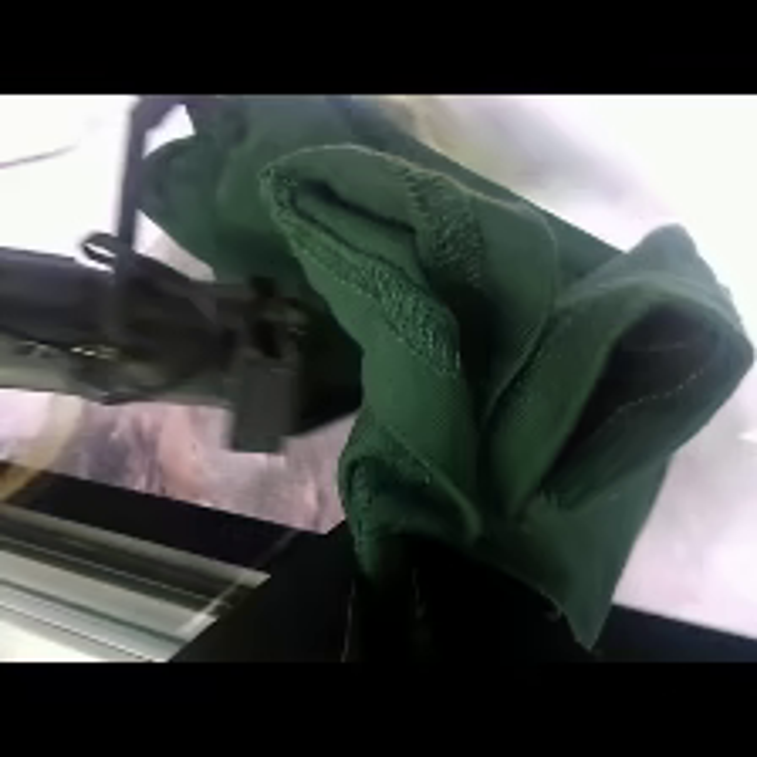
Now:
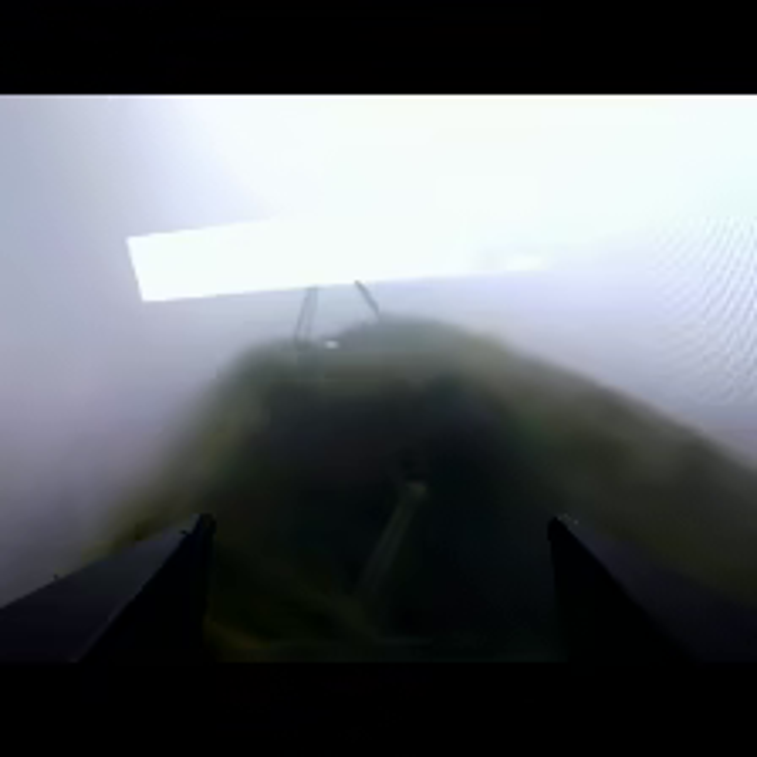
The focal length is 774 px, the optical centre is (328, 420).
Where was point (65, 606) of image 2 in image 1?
on the gripper
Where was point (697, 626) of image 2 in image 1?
on the gripper
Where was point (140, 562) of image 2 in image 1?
on the gripper
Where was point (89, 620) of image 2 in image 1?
on the gripper
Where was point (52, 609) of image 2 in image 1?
on the gripper
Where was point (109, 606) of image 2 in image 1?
on the gripper
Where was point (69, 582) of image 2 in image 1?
on the gripper
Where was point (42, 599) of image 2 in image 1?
on the gripper
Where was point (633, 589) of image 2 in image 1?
on the gripper
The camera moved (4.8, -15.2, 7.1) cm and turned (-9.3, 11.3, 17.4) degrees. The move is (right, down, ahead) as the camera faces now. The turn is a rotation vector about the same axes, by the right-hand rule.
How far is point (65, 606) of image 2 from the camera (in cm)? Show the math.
Same point in image 1: it moves with the camera, so can't triangulate
Depth ≈ 13.7 cm
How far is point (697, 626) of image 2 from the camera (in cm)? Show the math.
Same point in image 1: it moves with the camera, so can't triangulate
Depth ≈ 12.9 cm
